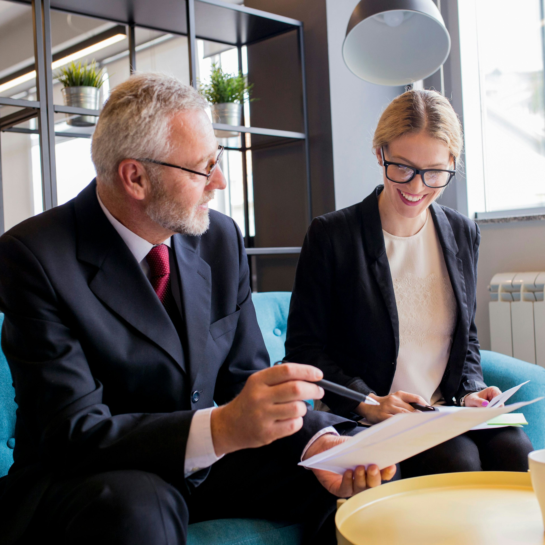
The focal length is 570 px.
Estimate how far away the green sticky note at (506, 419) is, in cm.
120.5
